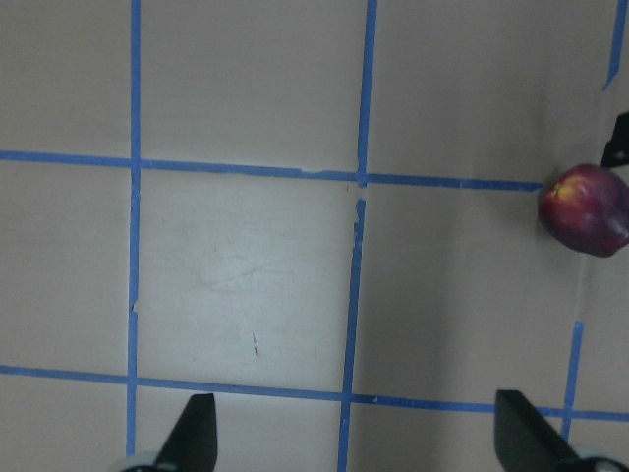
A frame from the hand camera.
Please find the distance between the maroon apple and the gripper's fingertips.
Roughly 35.6cm
